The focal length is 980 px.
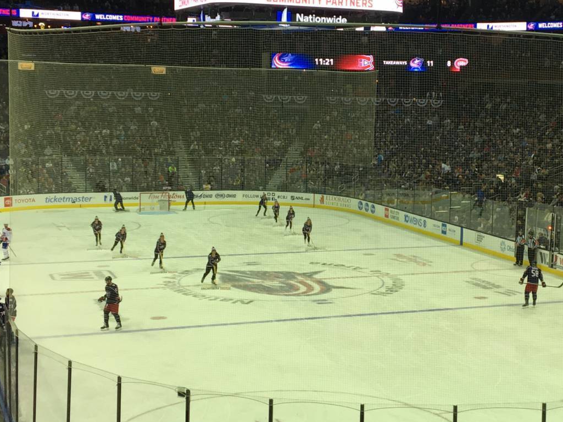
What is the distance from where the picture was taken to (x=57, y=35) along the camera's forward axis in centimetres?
3126

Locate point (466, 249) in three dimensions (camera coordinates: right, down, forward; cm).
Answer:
(572, 120, 2986)

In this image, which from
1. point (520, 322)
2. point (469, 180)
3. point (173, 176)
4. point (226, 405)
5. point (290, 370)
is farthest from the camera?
point (173, 176)

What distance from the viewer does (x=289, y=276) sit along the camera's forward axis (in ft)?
86.7

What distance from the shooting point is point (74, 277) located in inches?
1028

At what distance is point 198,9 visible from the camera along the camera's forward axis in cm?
2187

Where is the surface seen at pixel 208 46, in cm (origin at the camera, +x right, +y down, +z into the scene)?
(-223, -511, 3074)

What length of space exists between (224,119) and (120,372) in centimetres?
1622

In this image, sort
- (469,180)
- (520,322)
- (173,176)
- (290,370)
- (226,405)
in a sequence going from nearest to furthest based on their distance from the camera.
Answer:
(226,405) → (290,370) → (520,322) → (469,180) → (173,176)

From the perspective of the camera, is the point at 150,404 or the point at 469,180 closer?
the point at 150,404

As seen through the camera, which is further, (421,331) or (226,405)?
(421,331)

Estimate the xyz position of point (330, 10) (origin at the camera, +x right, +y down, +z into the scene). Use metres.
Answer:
(1.08, -4.34, 21.07)

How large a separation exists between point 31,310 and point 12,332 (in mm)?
9745

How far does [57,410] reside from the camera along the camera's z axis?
14.5 meters

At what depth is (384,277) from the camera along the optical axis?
26.2 metres

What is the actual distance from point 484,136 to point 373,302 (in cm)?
798

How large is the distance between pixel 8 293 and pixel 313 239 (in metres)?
14.9

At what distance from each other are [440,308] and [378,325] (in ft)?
7.37

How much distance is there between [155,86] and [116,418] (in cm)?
2285

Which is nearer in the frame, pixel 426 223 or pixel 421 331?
pixel 421 331

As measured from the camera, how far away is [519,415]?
14207 mm

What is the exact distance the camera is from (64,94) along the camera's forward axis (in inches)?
1270

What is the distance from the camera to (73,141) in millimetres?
33727
